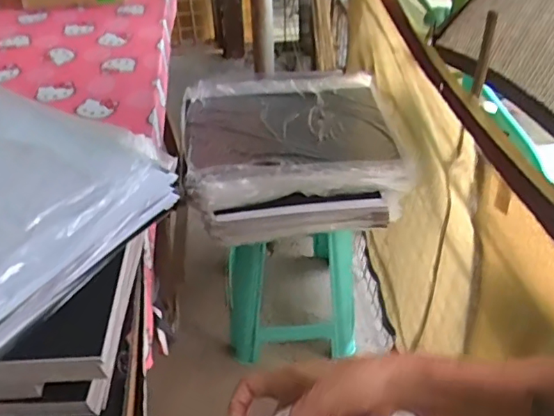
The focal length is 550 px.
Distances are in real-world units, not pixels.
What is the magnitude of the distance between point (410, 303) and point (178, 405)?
85.4 centimetres

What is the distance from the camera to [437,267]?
1.23 meters

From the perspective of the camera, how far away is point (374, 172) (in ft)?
4.23

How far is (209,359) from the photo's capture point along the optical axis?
5.773 feet

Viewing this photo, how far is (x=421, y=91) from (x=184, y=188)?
0.58 meters

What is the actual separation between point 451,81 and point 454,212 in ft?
0.87

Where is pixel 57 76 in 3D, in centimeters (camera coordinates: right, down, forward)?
(-49.8, -29.7, 124.2)

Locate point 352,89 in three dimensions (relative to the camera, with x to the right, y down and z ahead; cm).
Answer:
(23.1, -36.2, 166.8)

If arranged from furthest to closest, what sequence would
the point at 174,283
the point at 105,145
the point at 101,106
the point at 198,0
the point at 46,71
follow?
the point at 198,0, the point at 174,283, the point at 46,71, the point at 101,106, the point at 105,145

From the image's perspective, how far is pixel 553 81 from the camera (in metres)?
0.92

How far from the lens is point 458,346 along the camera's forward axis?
115.8cm

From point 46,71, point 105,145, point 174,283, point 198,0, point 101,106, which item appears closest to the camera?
point 105,145

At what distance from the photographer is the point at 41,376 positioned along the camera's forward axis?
57.2 cm

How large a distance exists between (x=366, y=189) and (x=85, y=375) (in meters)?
0.87

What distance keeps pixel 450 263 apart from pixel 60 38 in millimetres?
1092

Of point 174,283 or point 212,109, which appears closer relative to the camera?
point 212,109

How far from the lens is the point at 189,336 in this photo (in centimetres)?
177.5

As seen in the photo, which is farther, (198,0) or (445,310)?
(198,0)

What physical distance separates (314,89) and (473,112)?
652mm

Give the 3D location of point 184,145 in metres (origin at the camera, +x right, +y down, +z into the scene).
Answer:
(-0.218, -0.148, 1.291)

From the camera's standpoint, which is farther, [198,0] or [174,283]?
[198,0]

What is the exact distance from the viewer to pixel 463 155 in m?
1.07

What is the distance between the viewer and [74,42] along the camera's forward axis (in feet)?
4.53
